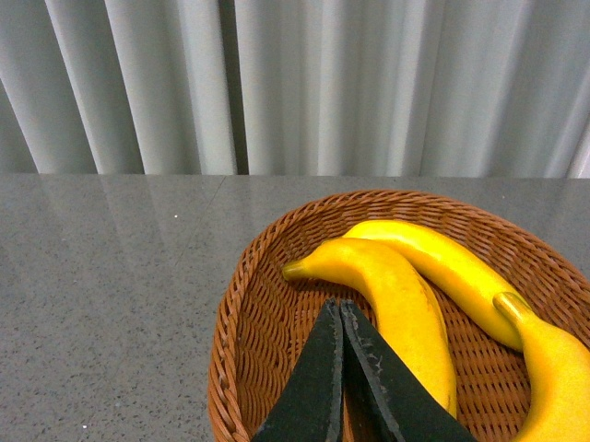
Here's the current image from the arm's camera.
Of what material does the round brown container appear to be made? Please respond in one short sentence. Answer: The container appears to be made of woven wicker.
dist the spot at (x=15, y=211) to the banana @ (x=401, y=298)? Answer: About 52.6 centimeters
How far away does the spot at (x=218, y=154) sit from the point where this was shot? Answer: About 58.7 centimeters
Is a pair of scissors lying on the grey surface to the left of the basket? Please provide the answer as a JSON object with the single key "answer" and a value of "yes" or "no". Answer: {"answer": "no"}
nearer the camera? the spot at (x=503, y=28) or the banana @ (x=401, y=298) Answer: The banana @ (x=401, y=298)
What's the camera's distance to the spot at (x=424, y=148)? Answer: About 59.1 centimeters
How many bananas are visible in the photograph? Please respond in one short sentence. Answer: Three bananas are visible.
